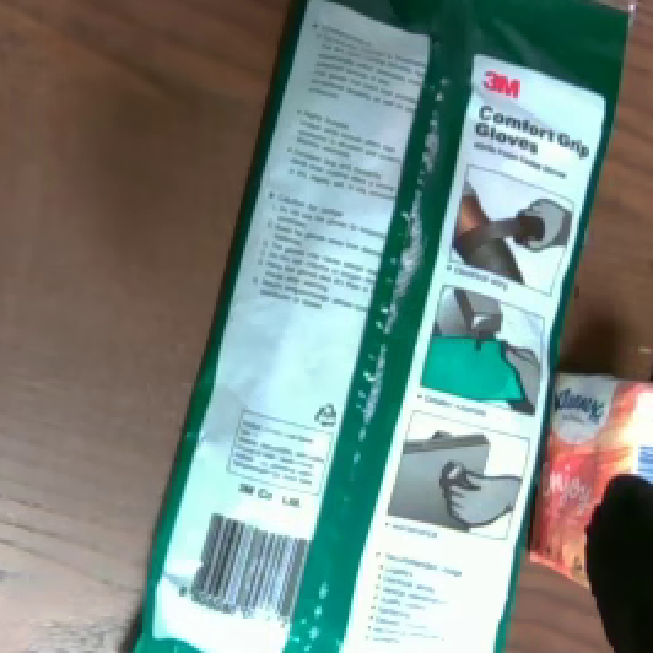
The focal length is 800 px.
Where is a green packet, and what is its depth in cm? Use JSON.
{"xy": [342, 519], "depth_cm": 28.4}
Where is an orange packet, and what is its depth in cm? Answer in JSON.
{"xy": [622, 428], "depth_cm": 27.1}
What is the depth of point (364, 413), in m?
0.29
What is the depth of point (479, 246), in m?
0.30
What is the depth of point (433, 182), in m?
0.30
